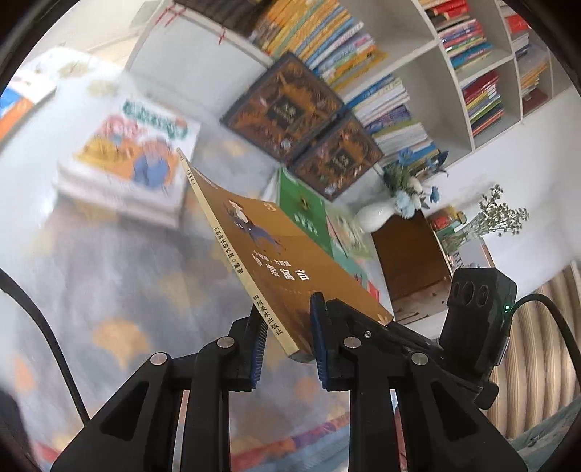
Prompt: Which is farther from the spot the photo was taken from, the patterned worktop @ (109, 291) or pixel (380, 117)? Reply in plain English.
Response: Pixel (380, 117) is the more distant one.

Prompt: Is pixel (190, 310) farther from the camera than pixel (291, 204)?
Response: No

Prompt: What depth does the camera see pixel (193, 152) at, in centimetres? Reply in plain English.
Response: About 33.7 cm from the camera.

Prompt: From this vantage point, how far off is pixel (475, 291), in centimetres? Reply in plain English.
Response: About 12.3 cm.

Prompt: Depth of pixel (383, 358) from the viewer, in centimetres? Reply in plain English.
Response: It's about 6.6 cm away.

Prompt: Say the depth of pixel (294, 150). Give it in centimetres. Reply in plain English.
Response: Around 53.1 cm.

